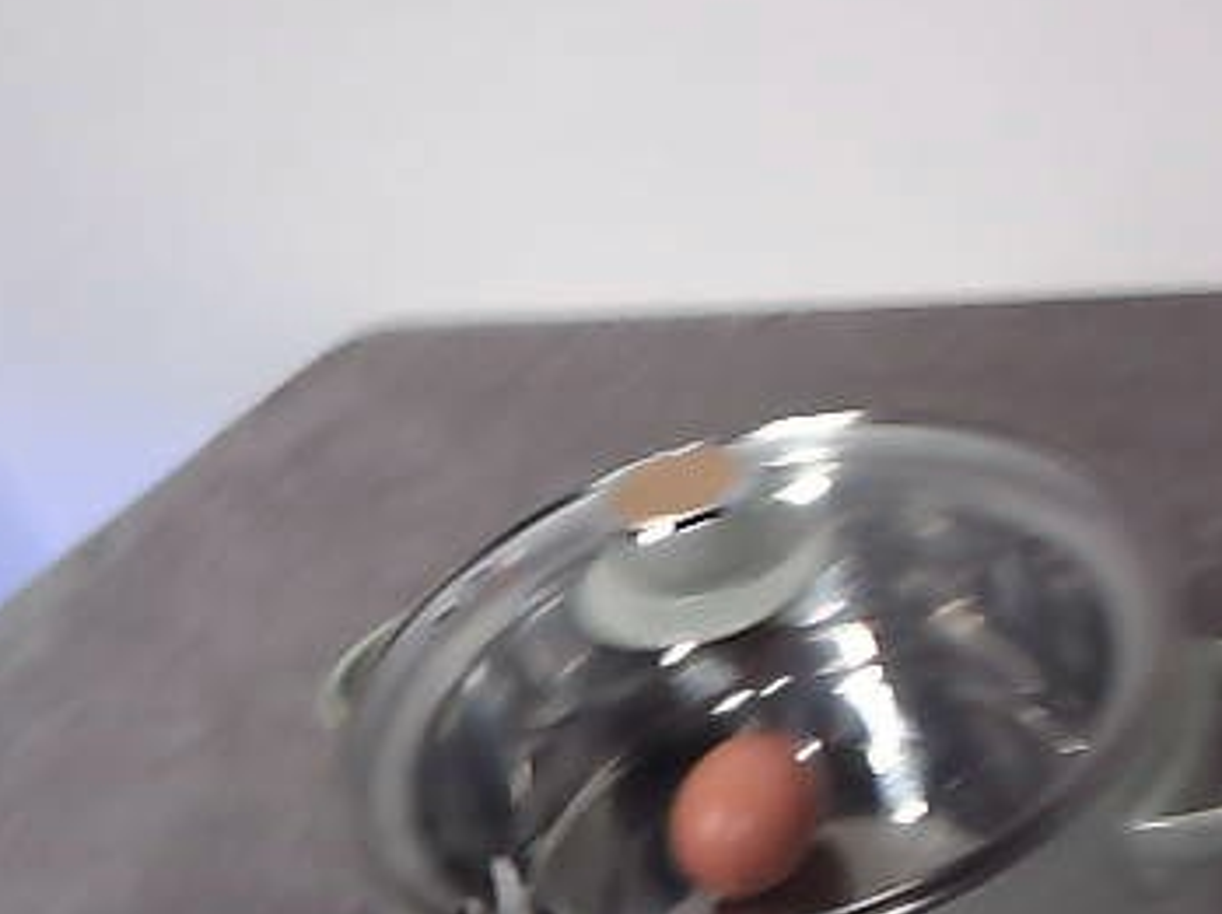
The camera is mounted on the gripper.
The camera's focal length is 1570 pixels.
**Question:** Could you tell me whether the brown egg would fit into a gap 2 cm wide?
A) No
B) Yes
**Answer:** A) No

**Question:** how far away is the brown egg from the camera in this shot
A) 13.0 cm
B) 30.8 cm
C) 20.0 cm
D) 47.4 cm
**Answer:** D) 47.4 cm

